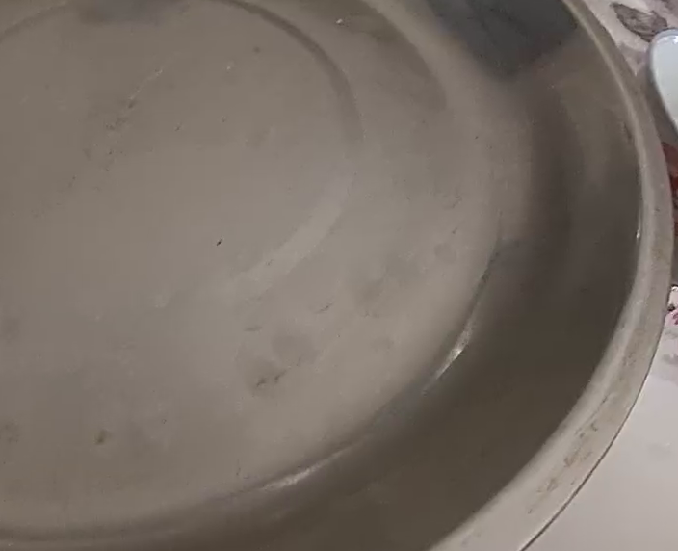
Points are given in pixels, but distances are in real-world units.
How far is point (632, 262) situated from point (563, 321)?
0.017m

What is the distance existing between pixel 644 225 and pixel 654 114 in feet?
0.193

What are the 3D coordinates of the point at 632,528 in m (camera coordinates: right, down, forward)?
(0.078, 0.064, 0.132)

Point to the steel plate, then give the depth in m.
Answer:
[137,244], 0.116 m

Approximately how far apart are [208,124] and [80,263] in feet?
0.147

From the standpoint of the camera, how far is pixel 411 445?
98mm

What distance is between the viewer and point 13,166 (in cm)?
12.0

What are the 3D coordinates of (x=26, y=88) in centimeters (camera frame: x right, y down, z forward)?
(-7.9, -5.3, 13.2)

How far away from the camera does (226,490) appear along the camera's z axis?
0.316ft

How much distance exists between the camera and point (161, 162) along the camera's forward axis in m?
0.127

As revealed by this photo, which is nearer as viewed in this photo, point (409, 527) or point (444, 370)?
point (409, 527)

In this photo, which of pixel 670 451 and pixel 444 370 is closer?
pixel 444 370

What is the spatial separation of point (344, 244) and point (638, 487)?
0.102 metres

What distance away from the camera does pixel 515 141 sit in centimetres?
14.1

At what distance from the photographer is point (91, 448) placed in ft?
0.311

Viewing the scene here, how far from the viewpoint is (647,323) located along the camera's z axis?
0.092m

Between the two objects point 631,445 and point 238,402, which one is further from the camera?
point 631,445

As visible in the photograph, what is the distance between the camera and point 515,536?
0.225 feet
